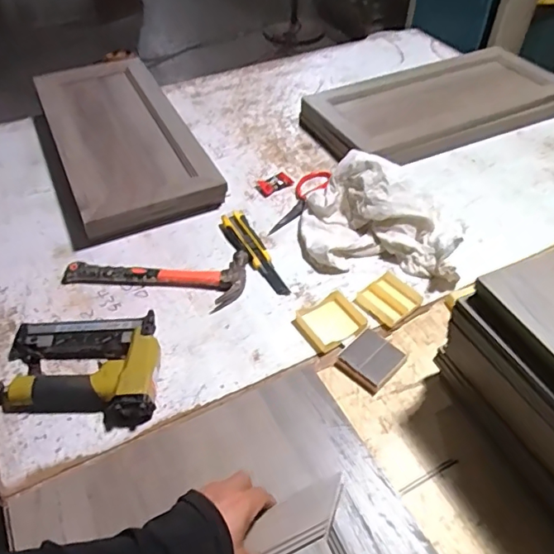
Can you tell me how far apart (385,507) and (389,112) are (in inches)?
28.80

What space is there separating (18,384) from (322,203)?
1.647ft

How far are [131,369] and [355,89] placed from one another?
734mm

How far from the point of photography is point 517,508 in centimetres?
53.4

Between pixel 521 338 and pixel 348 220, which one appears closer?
pixel 521 338

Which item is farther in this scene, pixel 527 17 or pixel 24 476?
pixel 527 17

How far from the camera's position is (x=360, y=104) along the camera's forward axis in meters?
1.016

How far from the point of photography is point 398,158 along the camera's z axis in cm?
94.9

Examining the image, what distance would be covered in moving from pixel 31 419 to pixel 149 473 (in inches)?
6.29

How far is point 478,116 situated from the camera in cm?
100.1

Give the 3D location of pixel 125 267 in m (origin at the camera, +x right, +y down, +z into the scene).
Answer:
(-0.220, -0.014, 0.738)

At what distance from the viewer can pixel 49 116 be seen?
94.7 cm

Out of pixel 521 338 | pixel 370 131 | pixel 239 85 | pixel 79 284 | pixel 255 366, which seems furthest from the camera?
pixel 239 85

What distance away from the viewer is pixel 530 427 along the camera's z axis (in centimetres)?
53.9

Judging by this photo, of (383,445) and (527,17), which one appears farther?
(527,17)

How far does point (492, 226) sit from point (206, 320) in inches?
19.51

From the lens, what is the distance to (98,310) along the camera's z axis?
2.320 ft

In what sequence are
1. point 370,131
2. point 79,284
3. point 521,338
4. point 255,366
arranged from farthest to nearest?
point 370,131
point 79,284
point 255,366
point 521,338

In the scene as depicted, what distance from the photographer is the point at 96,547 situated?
0.401 metres

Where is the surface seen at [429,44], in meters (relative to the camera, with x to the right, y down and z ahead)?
(0.399, -0.608, 1.329)

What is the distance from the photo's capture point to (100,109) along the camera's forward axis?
98.4 cm

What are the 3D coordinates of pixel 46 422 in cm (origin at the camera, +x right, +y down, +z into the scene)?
(-27.1, 17.1, 60.0)

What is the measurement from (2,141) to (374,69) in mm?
858
